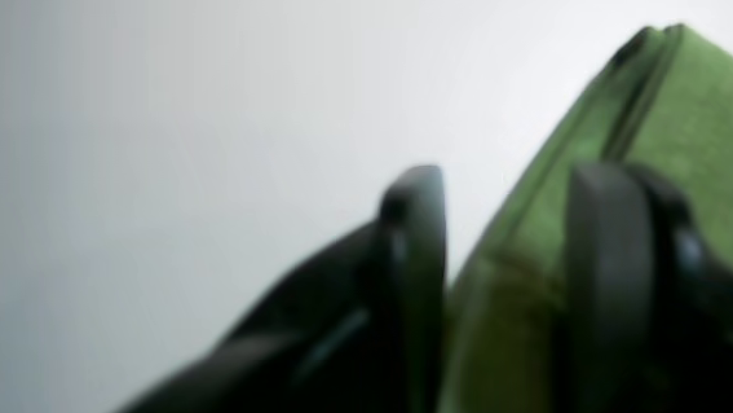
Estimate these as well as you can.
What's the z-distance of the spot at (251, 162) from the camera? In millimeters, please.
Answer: ~151 mm
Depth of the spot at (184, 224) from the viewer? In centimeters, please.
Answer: ~14.8 cm
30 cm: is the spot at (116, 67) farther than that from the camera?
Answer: No
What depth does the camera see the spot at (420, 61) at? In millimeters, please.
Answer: ~156 mm
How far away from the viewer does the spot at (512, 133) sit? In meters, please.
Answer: ~0.150 m
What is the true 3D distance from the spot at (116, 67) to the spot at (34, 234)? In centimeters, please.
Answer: ~3.7 cm
